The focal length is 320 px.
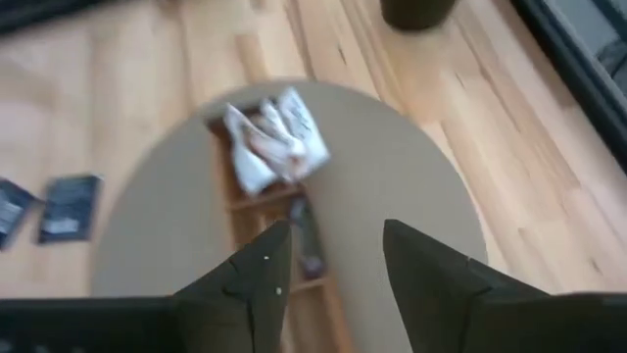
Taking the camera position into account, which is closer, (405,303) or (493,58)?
(405,303)

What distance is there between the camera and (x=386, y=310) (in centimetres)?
27.4

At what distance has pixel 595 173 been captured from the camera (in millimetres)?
290

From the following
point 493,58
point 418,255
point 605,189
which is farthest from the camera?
point 493,58

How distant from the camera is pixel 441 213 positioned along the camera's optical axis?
29.5 centimetres

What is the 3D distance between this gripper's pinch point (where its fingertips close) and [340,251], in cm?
19.4

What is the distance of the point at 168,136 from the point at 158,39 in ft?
0.505

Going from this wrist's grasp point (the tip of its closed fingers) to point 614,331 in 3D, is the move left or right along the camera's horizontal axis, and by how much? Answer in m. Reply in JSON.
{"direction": "right", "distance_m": 0.024}

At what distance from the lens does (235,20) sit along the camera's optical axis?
41.4 cm

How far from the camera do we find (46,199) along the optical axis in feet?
1.169

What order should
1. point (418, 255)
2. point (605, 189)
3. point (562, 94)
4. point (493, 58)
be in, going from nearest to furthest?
point (418, 255), point (605, 189), point (562, 94), point (493, 58)

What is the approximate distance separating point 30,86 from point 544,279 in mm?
634

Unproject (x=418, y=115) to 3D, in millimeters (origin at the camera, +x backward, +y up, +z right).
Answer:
(-332, 67, 114)

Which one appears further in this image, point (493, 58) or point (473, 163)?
point (493, 58)

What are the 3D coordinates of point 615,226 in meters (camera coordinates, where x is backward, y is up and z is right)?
(-0.273, -0.041, 0.265)

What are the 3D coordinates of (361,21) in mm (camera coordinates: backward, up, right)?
(-385, 193, 62)

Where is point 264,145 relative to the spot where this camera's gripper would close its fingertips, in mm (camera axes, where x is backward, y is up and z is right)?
(-148, 45, -48)

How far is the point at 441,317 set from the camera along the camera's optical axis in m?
0.071

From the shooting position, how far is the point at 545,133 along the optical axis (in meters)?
0.308

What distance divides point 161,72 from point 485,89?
0.383 meters

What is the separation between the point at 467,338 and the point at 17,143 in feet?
1.727

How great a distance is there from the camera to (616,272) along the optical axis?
0.261 metres

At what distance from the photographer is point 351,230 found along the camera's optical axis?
0.301 meters

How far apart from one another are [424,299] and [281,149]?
19.0 centimetres

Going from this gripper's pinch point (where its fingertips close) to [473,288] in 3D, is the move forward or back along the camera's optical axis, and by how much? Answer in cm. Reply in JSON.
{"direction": "back", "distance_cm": 4.8}

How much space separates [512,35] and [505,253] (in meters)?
0.243

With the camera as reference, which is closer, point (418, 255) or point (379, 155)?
point (418, 255)
